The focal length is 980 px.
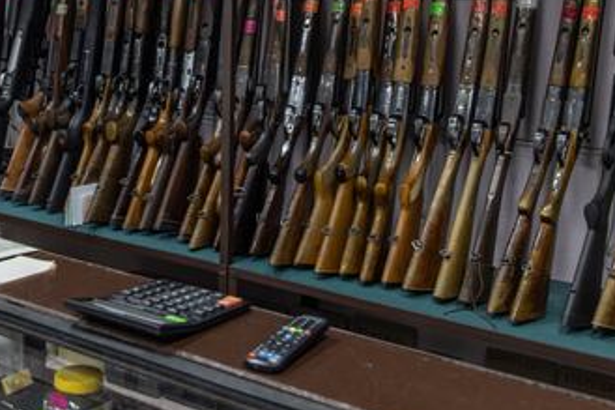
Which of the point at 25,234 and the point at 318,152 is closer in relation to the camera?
the point at 318,152

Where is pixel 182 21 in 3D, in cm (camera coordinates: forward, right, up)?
(285, -37, 55)

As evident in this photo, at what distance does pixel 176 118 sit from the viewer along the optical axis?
2.82 metres

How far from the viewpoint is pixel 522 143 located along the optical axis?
2594 mm

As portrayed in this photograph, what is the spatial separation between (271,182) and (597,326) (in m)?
0.90

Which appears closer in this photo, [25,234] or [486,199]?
[486,199]

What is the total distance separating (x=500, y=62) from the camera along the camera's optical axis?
2.44m

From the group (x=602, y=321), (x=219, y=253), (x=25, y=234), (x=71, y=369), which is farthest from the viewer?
(x=25, y=234)

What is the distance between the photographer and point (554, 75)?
7.85 feet

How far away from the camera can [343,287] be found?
2.51 metres

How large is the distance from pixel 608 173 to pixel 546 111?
203mm

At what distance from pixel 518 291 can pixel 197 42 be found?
3.87 ft

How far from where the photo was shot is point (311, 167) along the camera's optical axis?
2.60m

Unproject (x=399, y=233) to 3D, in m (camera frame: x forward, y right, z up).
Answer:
(2.46, 0.22, -0.06)

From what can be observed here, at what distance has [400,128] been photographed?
253cm

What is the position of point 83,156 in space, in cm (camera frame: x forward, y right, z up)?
(299, -70, 15)

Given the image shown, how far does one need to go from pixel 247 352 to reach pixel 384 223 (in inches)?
58.4

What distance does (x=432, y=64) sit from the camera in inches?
98.7

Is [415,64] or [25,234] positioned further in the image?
[25,234]

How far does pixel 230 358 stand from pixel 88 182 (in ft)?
6.69

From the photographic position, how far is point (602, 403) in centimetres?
95

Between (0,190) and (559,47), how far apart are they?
183 centimetres

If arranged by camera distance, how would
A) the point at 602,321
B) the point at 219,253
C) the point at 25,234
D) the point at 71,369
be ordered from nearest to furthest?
the point at 71,369, the point at 602,321, the point at 219,253, the point at 25,234
